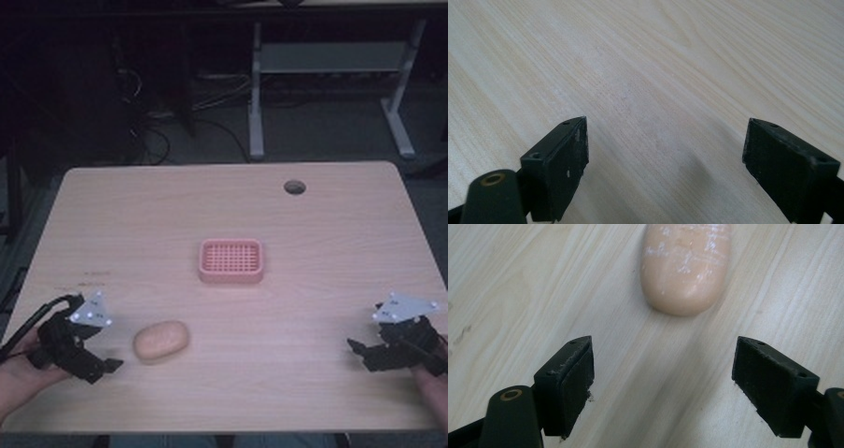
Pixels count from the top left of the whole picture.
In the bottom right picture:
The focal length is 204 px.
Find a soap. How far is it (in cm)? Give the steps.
Pixel: (686, 266)
Endpoints: (641, 270), (726, 270)
Size in pixels = 726 − 641 = 85 px
Physical size ≈ 5.5 cm
Distance = focal length × physical size / size in pixels = 204 × 5.5 / 85 = 13.2 cm
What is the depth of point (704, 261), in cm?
12.4
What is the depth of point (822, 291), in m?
0.142
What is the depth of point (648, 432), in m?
0.136
